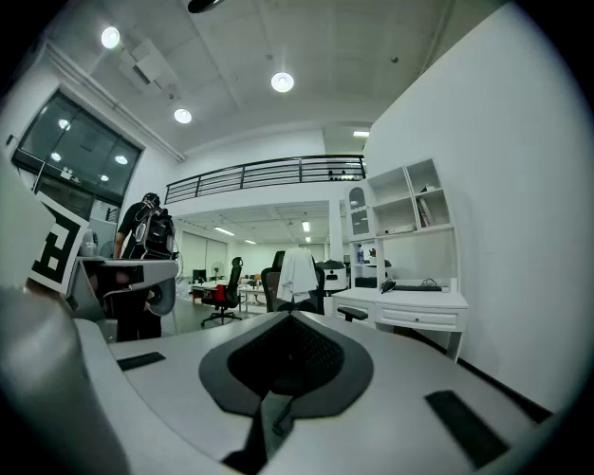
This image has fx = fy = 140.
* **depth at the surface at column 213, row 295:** 74.8 in
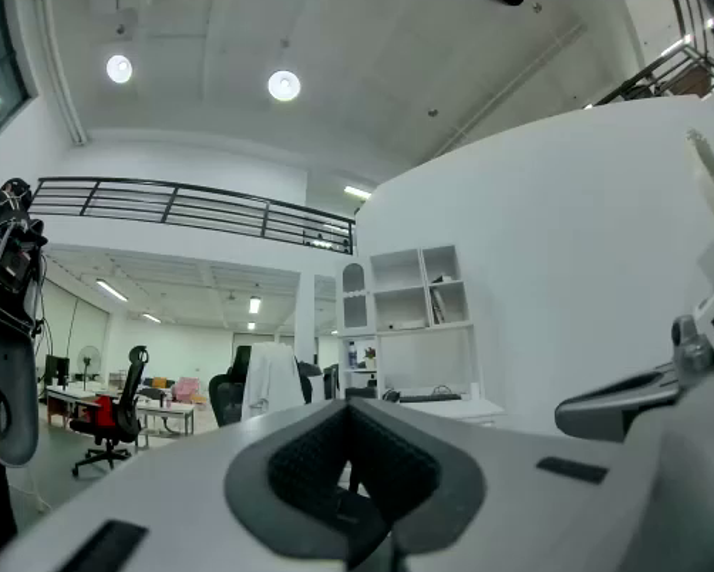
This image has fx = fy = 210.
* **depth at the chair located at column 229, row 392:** 30.9 in
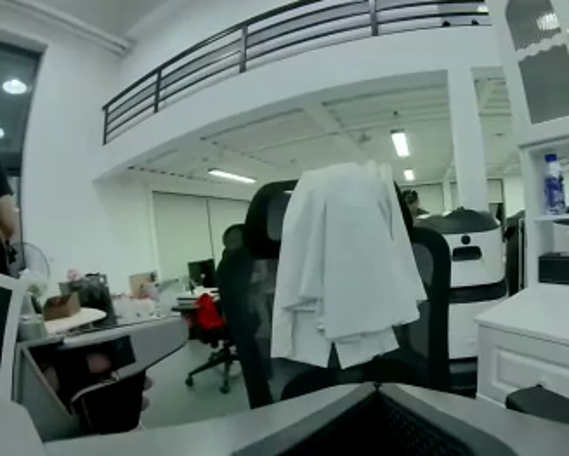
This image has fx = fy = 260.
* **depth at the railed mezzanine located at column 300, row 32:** 105.3 in
